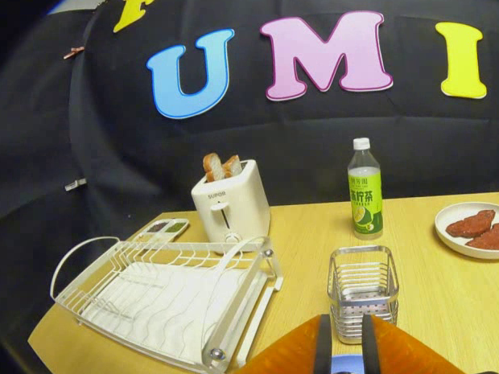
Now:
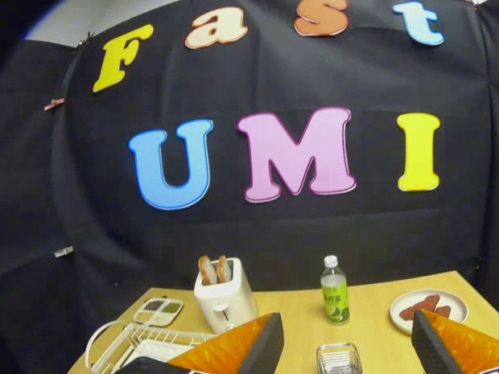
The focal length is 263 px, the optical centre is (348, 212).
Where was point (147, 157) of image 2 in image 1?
[165, 71]
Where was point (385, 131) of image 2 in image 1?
[423, 36]
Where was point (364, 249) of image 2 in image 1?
[402, 157]
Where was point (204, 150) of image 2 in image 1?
[224, 56]
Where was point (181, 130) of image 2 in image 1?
[201, 42]
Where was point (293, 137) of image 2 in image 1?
[321, 36]
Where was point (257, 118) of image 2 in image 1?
[281, 22]
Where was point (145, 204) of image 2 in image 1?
[159, 116]
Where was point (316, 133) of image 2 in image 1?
[347, 33]
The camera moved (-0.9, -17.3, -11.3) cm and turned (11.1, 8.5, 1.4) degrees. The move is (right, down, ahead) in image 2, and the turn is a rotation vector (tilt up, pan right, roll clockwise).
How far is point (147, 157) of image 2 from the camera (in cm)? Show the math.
Match in image 1: (165, 71)
Lens distortion: too large to triangulate
Depth ≈ 66.0 cm
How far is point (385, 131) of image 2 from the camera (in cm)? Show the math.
Match in image 1: (423, 36)
Lens distortion: too large to triangulate
Depth ≈ 82.1 cm
